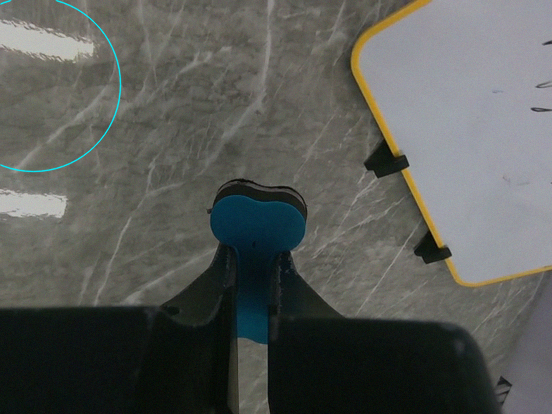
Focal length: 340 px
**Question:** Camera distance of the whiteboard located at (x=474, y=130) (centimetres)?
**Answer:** around 29.3 cm

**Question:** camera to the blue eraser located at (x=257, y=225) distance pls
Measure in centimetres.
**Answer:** around 12.5 cm

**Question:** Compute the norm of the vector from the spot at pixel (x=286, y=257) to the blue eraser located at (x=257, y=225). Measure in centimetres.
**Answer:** around 1.6 cm

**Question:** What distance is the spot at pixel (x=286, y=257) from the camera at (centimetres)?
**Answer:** around 12.4 cm

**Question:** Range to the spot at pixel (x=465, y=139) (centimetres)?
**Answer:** around 30.0 cm

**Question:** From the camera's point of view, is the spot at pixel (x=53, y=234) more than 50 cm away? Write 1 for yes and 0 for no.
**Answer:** 0

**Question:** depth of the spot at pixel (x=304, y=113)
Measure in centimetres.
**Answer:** around 28.9 cm

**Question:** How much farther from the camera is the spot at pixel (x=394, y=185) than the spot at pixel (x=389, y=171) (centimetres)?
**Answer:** around 5.1 cm

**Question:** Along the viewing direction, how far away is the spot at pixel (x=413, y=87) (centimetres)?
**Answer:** around 27.6 cm

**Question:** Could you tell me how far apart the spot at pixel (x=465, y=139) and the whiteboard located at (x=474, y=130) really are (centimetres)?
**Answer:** around 1.0 cm

